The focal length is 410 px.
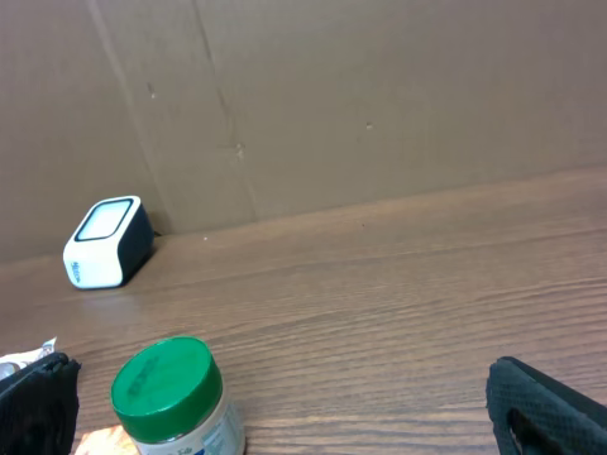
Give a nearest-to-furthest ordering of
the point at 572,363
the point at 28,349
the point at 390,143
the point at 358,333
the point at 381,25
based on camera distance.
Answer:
1. the point at 572,363
2. the point at 358,333
3. the point at 28,349
4. the point at 381,25
5. the point at 390,143

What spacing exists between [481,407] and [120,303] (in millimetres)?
423

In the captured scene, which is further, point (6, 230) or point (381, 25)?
point (6, 230)

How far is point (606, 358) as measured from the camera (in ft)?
0.981

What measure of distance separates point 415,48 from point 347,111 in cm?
11.7

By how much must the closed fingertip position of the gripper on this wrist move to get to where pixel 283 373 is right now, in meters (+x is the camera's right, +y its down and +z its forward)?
(-0.014, 0.091, 0.257)

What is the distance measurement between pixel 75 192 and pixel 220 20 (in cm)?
37.1

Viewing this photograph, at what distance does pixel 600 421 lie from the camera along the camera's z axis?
0.212 ft

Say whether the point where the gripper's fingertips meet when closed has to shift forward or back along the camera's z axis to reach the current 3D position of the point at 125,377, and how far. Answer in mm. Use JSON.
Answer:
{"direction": "forward", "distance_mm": 168}

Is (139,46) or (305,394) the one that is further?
(139,46)

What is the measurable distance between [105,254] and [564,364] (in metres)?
0.512

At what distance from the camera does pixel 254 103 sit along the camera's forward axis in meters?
0.578

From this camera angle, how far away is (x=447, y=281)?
41.8cm

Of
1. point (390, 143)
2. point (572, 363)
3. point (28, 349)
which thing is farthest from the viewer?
point (390, 143)

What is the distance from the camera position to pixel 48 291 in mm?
589

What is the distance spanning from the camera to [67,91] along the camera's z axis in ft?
1.938

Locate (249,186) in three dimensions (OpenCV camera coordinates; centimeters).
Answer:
(-8.4, -6.4, 63.6)

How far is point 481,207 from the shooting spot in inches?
21.29

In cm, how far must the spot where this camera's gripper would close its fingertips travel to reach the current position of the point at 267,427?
24.1

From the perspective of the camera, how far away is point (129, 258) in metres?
0.563

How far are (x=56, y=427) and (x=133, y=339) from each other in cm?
38.7

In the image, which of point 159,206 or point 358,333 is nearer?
point 358,333

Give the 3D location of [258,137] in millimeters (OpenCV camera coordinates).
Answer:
(-66, -133, 599)

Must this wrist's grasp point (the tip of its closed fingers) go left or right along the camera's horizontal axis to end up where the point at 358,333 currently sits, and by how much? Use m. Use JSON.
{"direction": "right", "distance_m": 0.053}

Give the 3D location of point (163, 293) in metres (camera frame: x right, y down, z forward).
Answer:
(-0.177, 0.084, 0.513)

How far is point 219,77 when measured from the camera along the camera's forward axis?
0.565 meters

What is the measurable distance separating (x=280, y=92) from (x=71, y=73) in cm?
30.5
